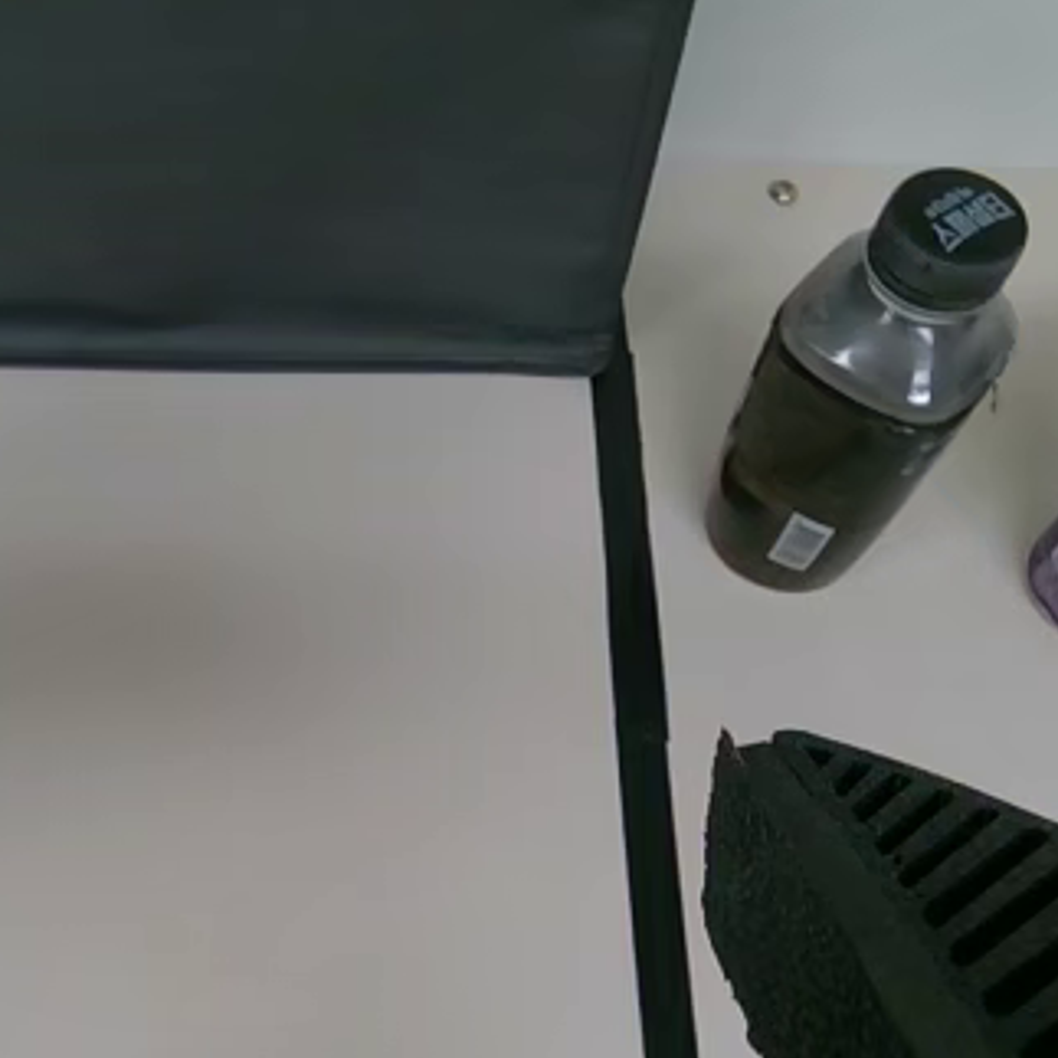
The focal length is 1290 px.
Prompt: To keep the bottle near (892, 339) in view, which half of the photo should you cover, the left or right?
Response: left

Prompt: If an object at the centre and the bottle near (892, 339) were listed from right to left, would the bottle near (892, 339) be listed before or after the centre object?
Response: before

